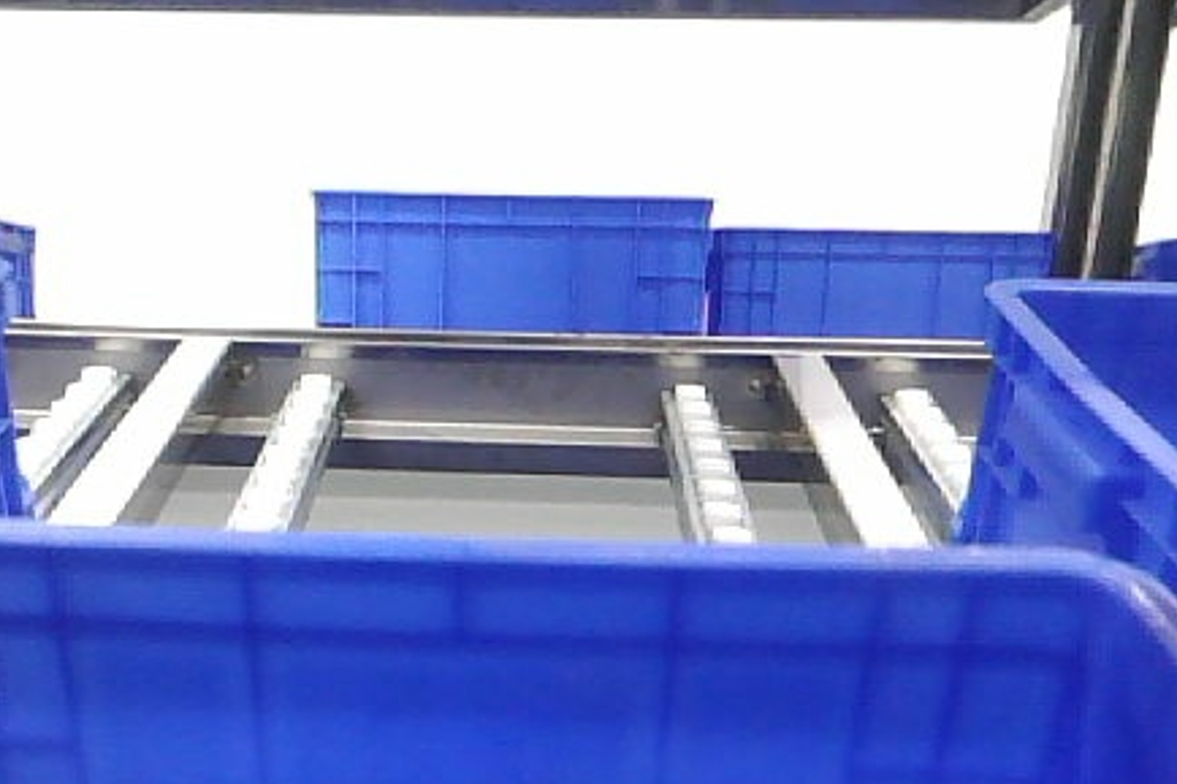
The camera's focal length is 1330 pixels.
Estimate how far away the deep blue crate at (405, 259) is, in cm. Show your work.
Actual span ≈ 42.4 cm
Edge pixels: (317, 260), (702, 266)
Span in pixels = √((702 - 317)² + (266 - 260)²) = 385 px
Distance = focal length · actual span / span in pixels = 1330 · 42.4 / 385 = 146.5 cm
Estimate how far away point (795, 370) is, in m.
1.078
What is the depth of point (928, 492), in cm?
96.6
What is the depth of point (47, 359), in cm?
110.3
